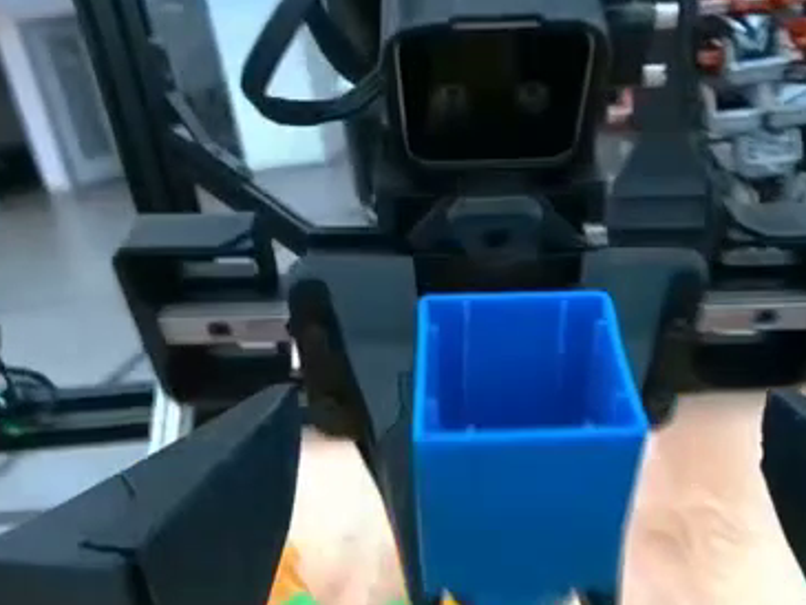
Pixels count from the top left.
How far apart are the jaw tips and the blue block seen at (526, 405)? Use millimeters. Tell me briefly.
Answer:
Right now, the blue block seen at (526, 405) is 17 mm from the gripper tips.
